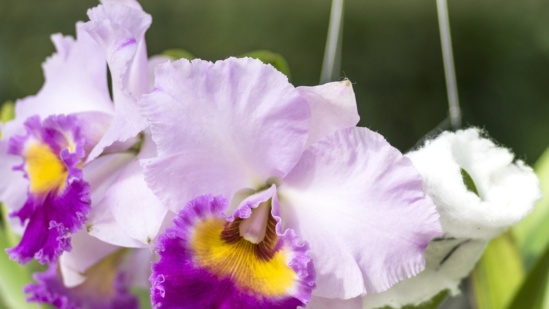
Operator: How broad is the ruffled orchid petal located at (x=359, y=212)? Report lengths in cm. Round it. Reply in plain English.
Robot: The real width of the ruffled orchid petal located at (x=359, y=212) is roughly 6 centimeters.
